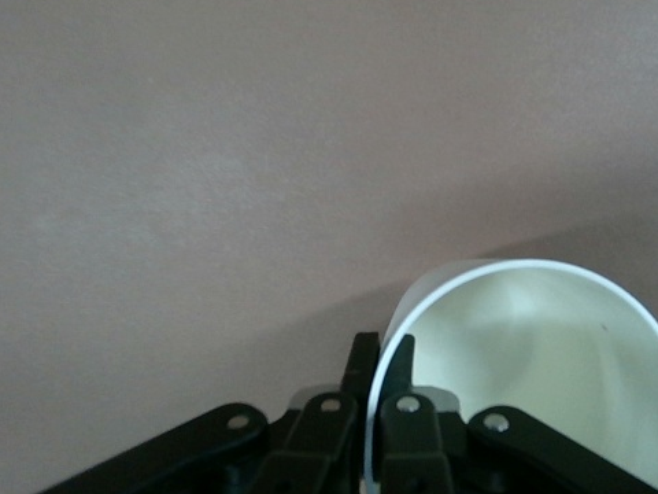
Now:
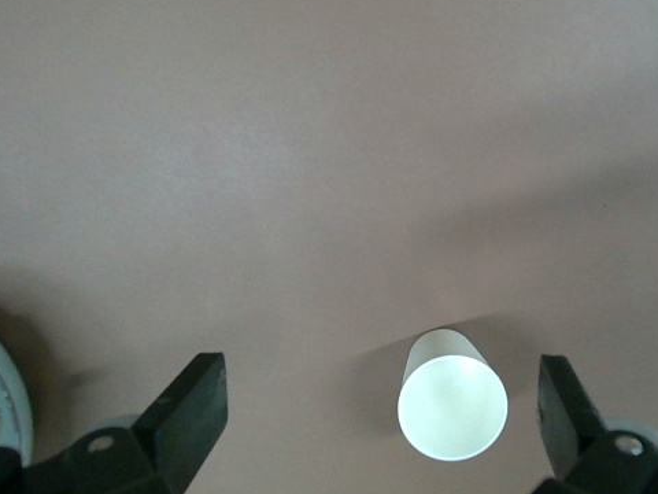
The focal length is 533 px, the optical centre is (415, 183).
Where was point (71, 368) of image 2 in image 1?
out of view
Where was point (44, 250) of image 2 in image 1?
out of view
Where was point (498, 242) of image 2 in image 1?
[573, 107]
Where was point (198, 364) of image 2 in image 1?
on the gripper
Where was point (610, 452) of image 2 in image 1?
on the gripper
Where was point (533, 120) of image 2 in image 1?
out of view
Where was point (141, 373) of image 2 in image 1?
out of view
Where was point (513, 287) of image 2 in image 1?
[604, 191]
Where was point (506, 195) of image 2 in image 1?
[585, 23]
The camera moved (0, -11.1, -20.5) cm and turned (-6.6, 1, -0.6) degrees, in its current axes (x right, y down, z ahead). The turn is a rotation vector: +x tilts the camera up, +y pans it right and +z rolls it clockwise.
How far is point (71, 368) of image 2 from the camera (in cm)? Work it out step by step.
Same point in image 1: out of view, so can't triangulate
Depth by eye ≈ 43.9 cm
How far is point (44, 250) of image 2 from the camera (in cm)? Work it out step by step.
Same point in image 1: out of view, so can't triangulate
Depth by eye ≈ 43.0 cm
